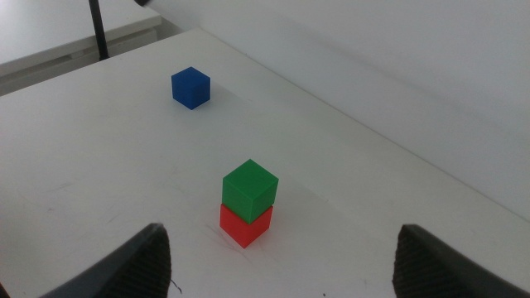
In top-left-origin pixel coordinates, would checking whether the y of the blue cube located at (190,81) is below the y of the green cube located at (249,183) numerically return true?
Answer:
yes
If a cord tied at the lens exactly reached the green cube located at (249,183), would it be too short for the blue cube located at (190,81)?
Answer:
yes
